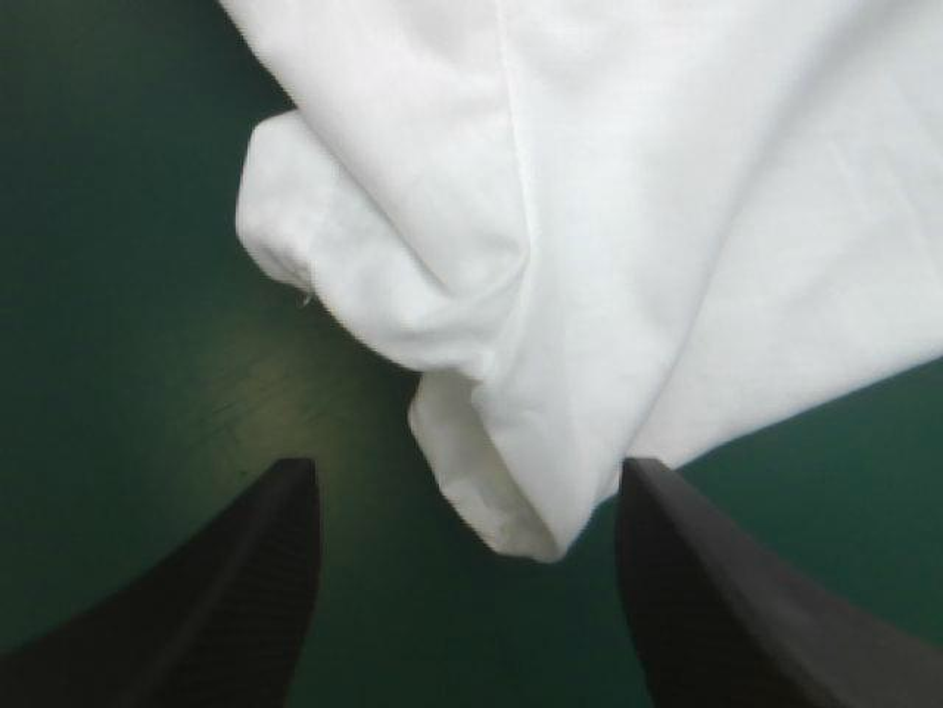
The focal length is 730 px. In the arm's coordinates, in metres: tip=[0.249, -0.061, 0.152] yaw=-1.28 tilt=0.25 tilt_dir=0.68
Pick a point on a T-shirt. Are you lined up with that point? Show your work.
T-shirt: at (501, 503)
Going straight down, the gripper lands at: (488, 445)
Gap right in the picture ≈ 0.001 m
Gap up in the picture ≈ -0.020 m
Picture right, in the arm's axes = (cos(yaw), sin(yaw)) = (cos(-1.28), sin(-1.28)) = (0.287, -0.958)
Picture up, in the arm's axes = (-sin(yaw), cos(yaw)) = (0.958, 0.287)
Move = gap right · picture right + gap up · picture up = 0.001 · (0.287, -0.958) + (-0.020) · (0.958, 0.287) = (-0.019, -0.007) m
Goal = tip + move = (0.249, -0.061) + (-0.019, -0.007) = (0.230, -0.068) m
Distance to move = √((-0.019)² + (-0.007)²) = 0.02025 m
Lined up (within 0.02 m)? 0.02025 ≥ 0.02, so no
